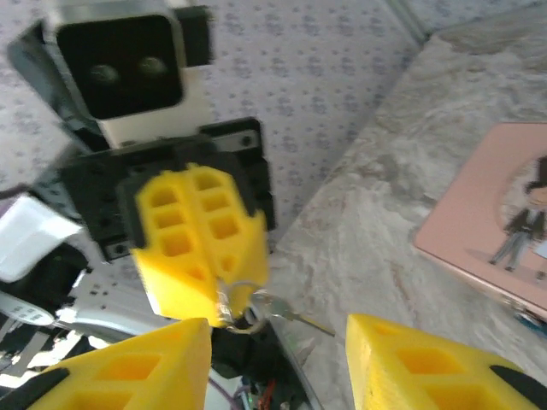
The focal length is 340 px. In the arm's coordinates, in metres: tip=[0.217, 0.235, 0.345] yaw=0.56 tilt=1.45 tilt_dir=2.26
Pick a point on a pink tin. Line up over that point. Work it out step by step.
Pink tin: pixel (496, 222)
Spot straight below the gripper: below the image
Offset right in the image ≈ 0.062 m
Offset up in the image ≈ 0.196 m
Image right, in the arm's axes = (cos(yaw), sin(yaw)) = (cos(0.56), sin(0.56)) = (0.847, 0.531)
Image up, in the arm's axes = (-sin(yaw), cos(yaw)) = (-0.531, 0.847)
Move = offset right × image right + offset up × image up = 0.062 × (0.847, 0.531) + 0.196 × (-0.531, 0.847) = (-0.052, 0.199) m
Goal = tip + move = (0.217, 0.235) + (-0.052, 0.199) = (0.165, 0.434) m
Distance to move = √((-0.052)² + 0.199²) = 0.206 m
Lined up before moving (within 0.02 m)? 0.206 ≥ 0.02, so no
